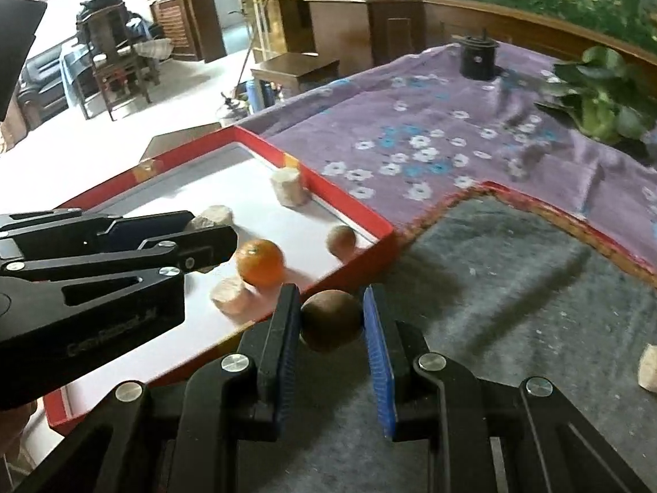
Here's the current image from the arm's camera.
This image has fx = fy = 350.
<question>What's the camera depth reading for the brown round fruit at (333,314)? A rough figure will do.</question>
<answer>12 centimetres</answer>
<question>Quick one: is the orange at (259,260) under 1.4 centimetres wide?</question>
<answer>no</answer>
